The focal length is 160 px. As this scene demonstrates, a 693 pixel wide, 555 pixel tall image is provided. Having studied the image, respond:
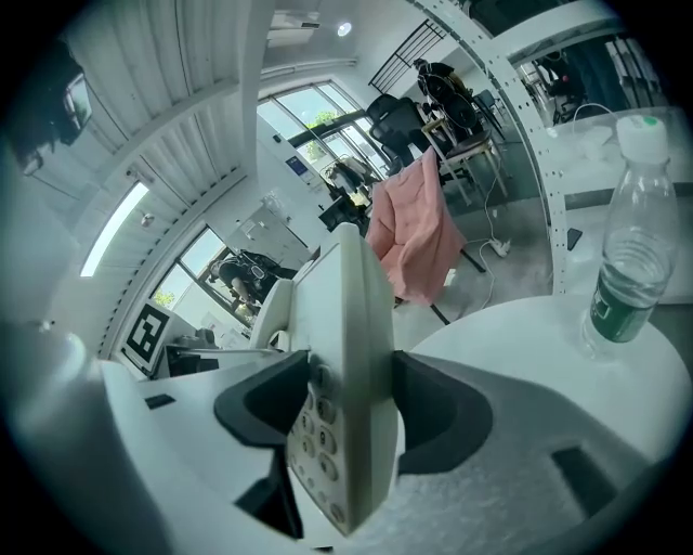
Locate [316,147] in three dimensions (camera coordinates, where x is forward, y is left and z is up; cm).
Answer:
(363.2, 82.0, 327.3)

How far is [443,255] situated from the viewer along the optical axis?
76.9 cm

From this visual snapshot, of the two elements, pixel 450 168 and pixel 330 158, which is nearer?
pixel 450 168

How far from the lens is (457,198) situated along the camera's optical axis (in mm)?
1231

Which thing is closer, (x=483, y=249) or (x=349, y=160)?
(x=483, y=249)

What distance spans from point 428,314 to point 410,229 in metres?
0.61

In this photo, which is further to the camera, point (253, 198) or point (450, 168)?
point (253, 198)

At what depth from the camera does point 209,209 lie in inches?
93.53

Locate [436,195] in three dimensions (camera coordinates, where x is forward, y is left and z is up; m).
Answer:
(0.688, -0.435, 0.371)

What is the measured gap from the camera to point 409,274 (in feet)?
2.34

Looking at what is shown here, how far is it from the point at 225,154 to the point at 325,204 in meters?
2.12

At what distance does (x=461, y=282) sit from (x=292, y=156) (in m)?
3.89

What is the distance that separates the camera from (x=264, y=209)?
2.48 meters

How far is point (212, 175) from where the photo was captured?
2.04 metres

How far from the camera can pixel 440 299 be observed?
1.06 m

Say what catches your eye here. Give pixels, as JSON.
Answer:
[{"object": "tabletop", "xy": [541, 348]}, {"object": "green label", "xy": [620, 313]}, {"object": "keypad", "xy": [315, 424]}]

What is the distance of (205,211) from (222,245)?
72.6 centimetres

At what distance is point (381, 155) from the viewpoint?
4.55 metres
